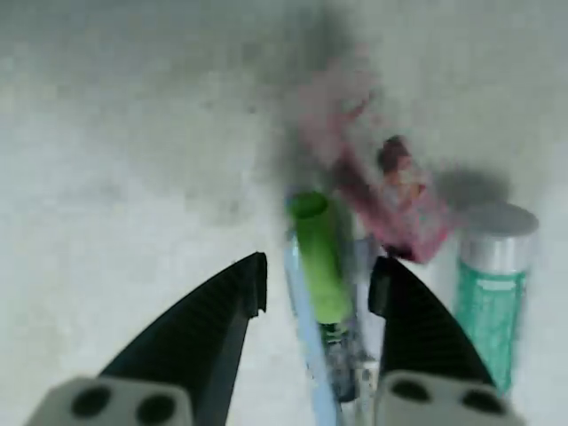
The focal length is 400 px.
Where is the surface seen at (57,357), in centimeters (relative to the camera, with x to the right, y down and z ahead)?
(-11.0, 6.7, 18.8)

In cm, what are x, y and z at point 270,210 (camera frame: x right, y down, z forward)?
(-0.8, -0.1, 13.4)

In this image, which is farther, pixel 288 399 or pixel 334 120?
pixel 288 399

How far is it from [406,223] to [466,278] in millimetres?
24

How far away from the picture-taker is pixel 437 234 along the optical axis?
0.126m

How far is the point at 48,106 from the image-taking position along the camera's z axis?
0.435 feet

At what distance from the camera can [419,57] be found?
0.349ft

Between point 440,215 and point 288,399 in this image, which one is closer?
point 440,215

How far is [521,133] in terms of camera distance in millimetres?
110

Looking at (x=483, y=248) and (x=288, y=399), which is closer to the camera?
(x=483, y=248)

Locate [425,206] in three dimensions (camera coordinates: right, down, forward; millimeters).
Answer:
(40, -2, 122)

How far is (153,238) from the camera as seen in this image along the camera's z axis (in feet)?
0.484

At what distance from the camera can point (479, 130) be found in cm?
11.1

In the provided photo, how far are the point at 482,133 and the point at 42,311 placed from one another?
0.186 m

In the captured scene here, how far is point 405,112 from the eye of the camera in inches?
4.44

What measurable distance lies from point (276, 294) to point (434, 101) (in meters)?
0.085

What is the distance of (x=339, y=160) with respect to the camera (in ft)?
0.401

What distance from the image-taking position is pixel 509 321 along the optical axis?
11.8 centimetres

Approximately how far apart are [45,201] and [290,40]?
108 millimetres

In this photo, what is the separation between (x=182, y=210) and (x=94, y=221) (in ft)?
0.119

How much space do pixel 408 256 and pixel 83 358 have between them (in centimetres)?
15.3
